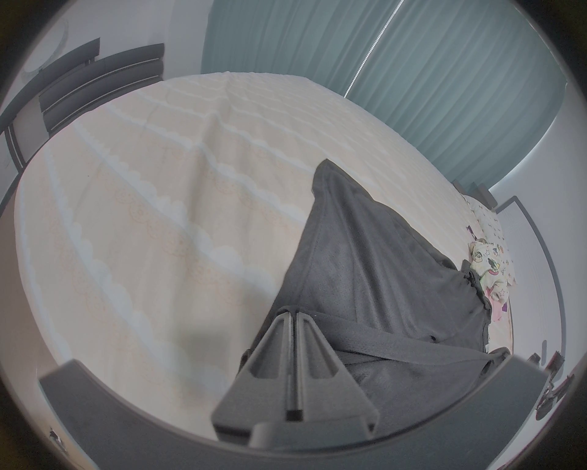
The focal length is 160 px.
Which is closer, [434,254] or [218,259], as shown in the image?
[218,259]

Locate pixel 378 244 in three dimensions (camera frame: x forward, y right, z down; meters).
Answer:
(0.168, 0.099, 0.011)

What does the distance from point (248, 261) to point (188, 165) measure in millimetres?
119

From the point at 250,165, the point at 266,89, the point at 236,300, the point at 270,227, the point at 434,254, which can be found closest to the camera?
the point at 236,300

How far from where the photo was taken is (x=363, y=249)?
154 mm

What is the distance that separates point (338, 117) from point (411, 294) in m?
0.51

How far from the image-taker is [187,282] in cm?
9.4

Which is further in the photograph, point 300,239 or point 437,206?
point 437,206

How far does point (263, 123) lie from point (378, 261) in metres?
0.27

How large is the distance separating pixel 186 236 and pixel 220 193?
52mm

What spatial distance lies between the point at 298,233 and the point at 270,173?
8.1 cm

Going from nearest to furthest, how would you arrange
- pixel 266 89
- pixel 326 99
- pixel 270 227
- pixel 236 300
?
1. pixel 236 300
2. pixel 270 227
3. pixel 266 89
4. pixel 326 99

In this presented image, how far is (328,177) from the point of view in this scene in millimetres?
193

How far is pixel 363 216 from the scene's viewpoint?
0.590 feet

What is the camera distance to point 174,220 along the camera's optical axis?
0.11 meters

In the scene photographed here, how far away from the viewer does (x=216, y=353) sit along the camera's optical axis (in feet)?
0.26

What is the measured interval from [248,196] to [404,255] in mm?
197

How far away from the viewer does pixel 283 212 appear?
6.08 inches

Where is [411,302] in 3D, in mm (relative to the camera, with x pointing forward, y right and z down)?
(145, 134, 76)

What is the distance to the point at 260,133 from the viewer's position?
0.21m

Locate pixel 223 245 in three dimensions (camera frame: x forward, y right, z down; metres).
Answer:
(0.118, -0.053, 0.008)

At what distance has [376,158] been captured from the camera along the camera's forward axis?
0.33 metres

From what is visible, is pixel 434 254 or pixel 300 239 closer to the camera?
pixel 300 239
